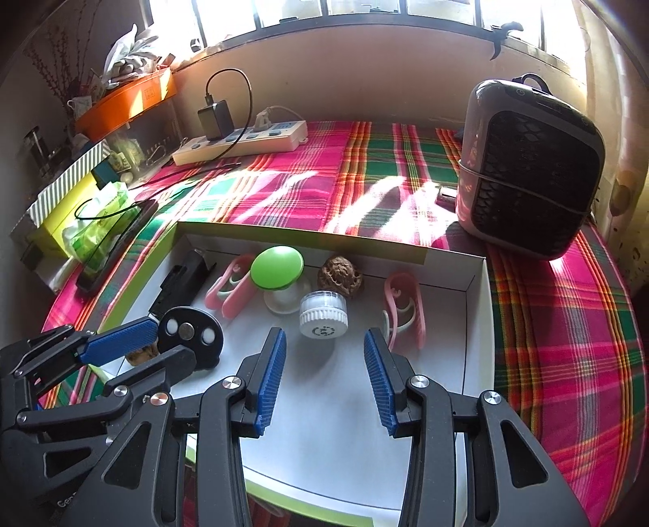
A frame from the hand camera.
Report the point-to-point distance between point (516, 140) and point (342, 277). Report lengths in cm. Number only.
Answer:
14
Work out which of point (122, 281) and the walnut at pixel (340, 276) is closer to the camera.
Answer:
walnut at pixel (340, 276)
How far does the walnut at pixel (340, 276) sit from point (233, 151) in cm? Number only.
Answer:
31
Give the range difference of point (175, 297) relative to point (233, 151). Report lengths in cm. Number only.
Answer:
-19
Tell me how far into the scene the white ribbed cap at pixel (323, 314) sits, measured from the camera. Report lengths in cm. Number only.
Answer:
13
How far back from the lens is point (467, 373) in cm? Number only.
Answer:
11
